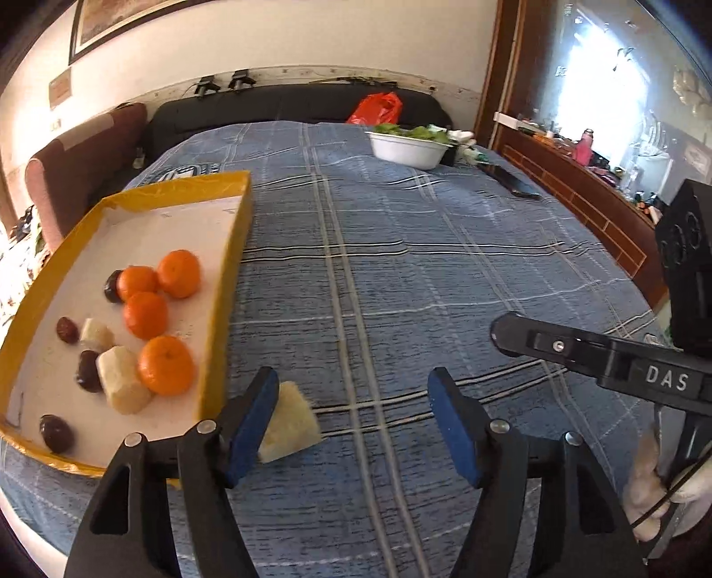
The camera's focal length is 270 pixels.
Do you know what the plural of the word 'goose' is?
Geese
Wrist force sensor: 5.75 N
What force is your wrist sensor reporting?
5.75 N
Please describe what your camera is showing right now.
A gripper reaches over a table beside a yellow-edged box of small oranges, dark oval fruits and pale chunks, with a pale piece lying outside the box.
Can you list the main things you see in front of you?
Oranges, dark oval fruits, pale chunks, a yellow-edged box, a white tub, a red bag, a sofa
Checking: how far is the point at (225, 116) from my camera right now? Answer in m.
1.127 metres
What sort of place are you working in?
It looks like a living room with a sofa and a cloth-covered table.
